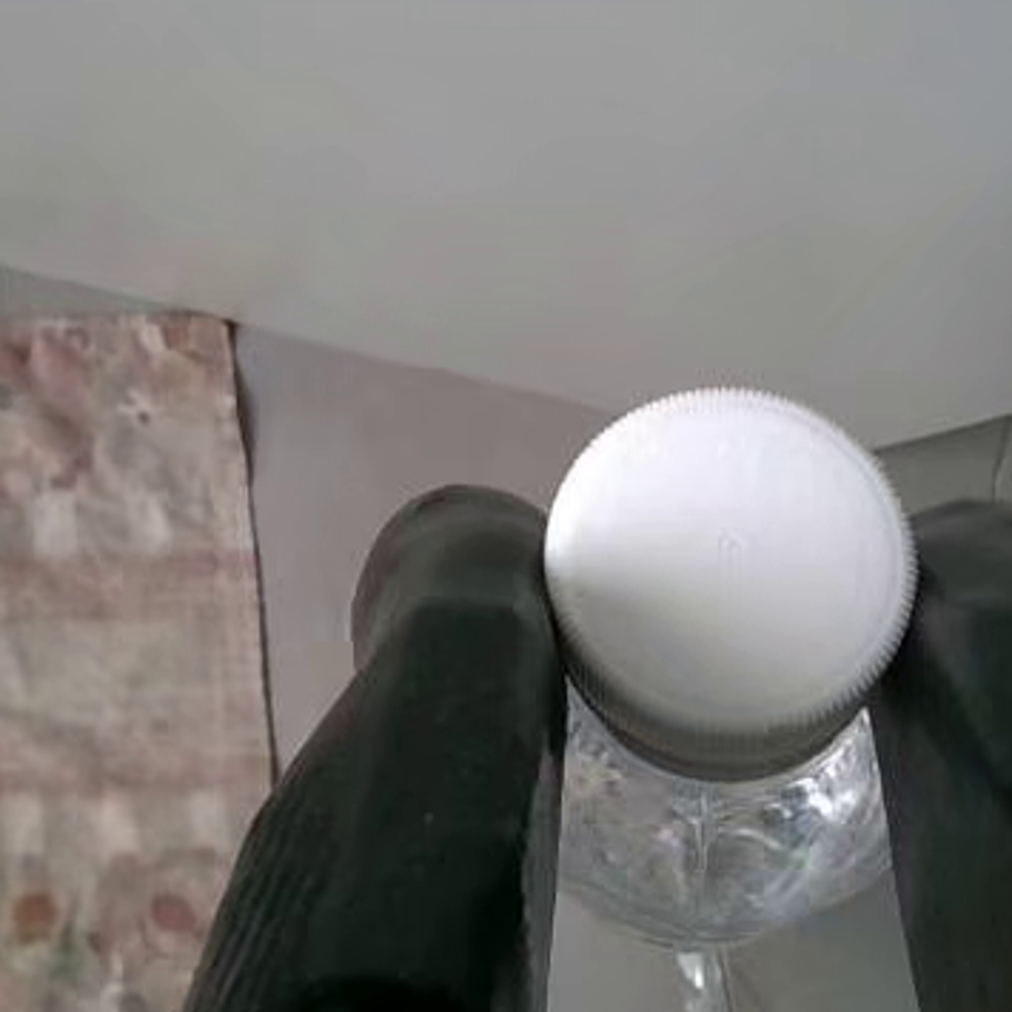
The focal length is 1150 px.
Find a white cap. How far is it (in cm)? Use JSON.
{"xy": [731, 568], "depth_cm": 8.1}
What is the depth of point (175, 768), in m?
0.638
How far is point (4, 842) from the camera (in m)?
0.633
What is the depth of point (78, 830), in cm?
63.5
